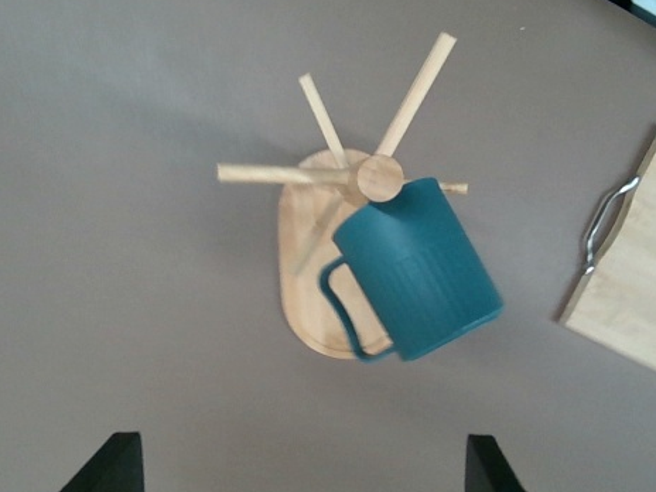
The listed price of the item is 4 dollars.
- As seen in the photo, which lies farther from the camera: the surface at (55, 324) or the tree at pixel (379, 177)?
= surface at (55, 324)
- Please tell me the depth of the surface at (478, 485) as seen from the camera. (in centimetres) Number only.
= 13.5
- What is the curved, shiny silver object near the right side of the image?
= It is a metal handle attached to a pale wooden object.
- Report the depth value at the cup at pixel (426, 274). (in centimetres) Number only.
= 32.9
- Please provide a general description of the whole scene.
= The photo looks down on a plain grey surface where a teal mug hangs from a wooden mug tree. Part of a pale wooden object with a metal handle is visible at the right edge. Two dark gripper fingers appear along the bottom edge.
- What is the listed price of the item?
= The listed price of the item is 4 dollars.
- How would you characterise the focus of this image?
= Slightly soft.
